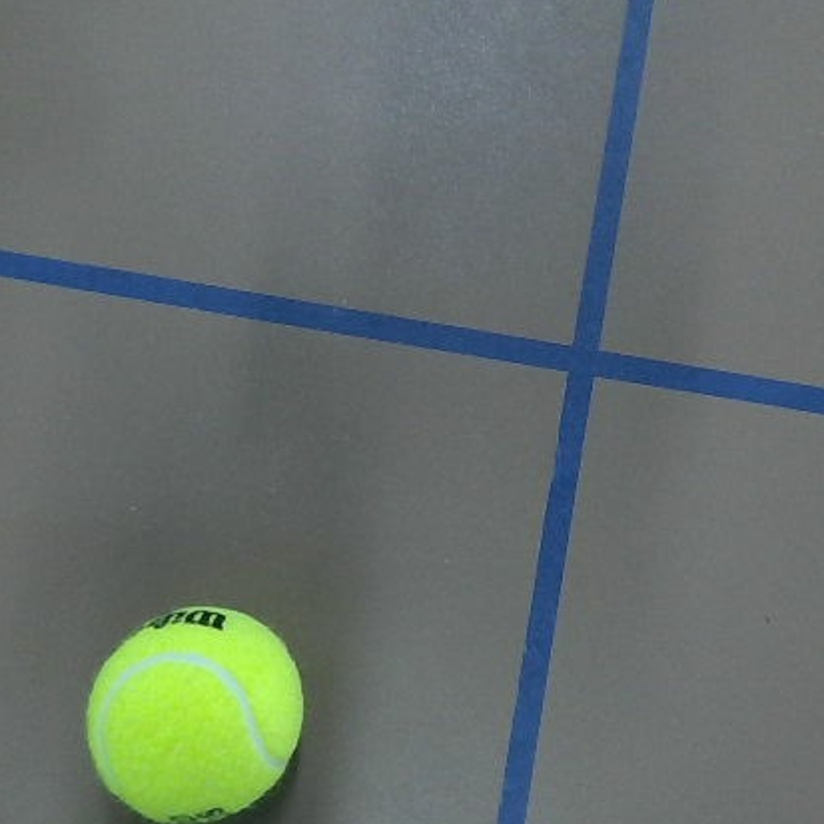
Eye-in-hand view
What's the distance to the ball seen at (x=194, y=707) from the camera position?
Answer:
Close to 11.0 in.
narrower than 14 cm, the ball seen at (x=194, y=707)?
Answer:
Yes.
